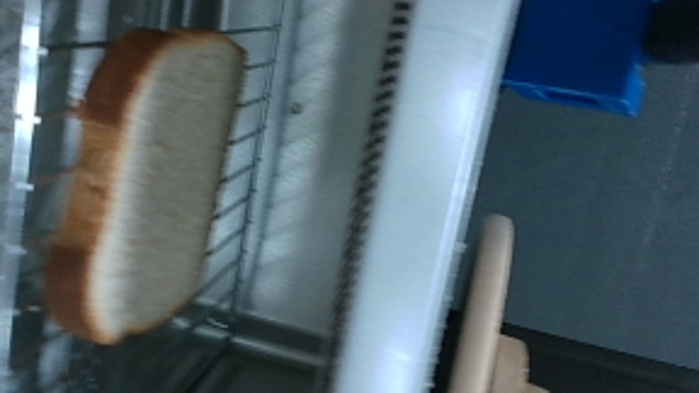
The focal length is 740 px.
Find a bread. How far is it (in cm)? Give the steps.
Position in the image: (161, 100)
Opposite edges: (109, 342), (172, 33)
Size in pixels = sqrt((172 - 109)^2 + (342 - 33)^2) = 315 px
True size: about 9.7 cm
Depth = focal length * true size / size in pixels = 740 * 9.7 / 315 = 22.8 cm
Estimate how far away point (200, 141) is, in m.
0.266
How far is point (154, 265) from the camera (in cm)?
25.1
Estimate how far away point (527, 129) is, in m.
0.502
